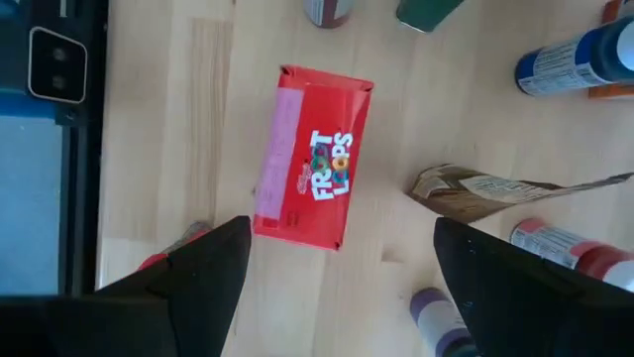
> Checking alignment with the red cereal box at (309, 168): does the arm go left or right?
Left.
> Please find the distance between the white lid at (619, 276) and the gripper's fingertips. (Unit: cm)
Approximately 18.0 cm.
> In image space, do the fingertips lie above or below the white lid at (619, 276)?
Above.
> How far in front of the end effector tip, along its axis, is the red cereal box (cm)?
Approximately 2.9 cm.
